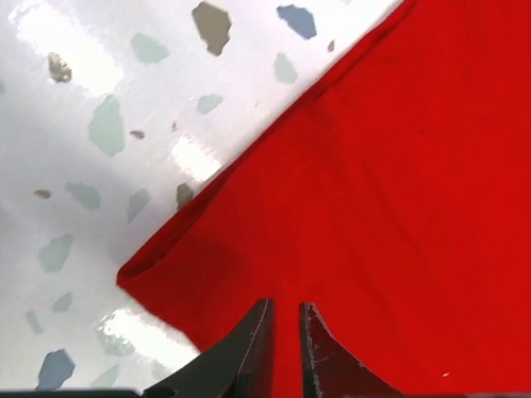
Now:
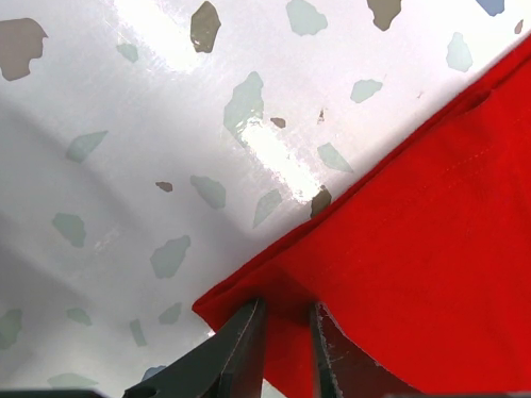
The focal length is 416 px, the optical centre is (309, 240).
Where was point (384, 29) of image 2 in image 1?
[218, 54]
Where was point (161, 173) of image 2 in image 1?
[37, 183]
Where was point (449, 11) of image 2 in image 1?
[270, 37]
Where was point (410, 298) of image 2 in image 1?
[276, 271]
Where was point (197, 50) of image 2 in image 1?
[56, 81]
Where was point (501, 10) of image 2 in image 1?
[314, 34]
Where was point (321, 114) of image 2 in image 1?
[175, 125]
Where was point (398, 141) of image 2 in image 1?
[244, 142]
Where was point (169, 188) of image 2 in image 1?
[47, 195]
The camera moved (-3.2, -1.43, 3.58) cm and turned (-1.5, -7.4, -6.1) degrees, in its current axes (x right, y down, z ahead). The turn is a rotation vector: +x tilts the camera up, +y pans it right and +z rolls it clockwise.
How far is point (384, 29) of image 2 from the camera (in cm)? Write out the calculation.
Same point in image 1: (218, 54)
Lens distortion: small
Corrected for the turn = (218, 54) rotated by (1.5, 7.4, 6.1) degrees = (293, 38)
Shift in x = 293 - 384 = -91 px
Pixels from centre = 293 - 309 = -16 px
Depth = (focal length × move right - pixels from centre × move ahead) / shift = (416 × (-3.2) - (-16) × 3.58) / (-91) = (-1331.2 - (-57.28)) / (-91) = -1273.92 / (-91) = 14.0 cm
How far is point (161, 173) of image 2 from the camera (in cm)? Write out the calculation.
Same point in image 1: (37, 183)
Lens distortion: small
Corrected for the turn = (37, 183) rotated by (1.5, 7.4, 6.1) degrees = (114, 152)
Shift in x = 114 - 161 = -47 px
Pixels from centre = 114 - 309 = -195 px
Depth = (focal length × move right - pixels from centre × move ahead) / shift = (416 × (-3.2) - (-195) × 3.58) / (-47) = (-1331.2 - (-698.1)) / (-47) = -633.1 / (-47) = 13.5 cm
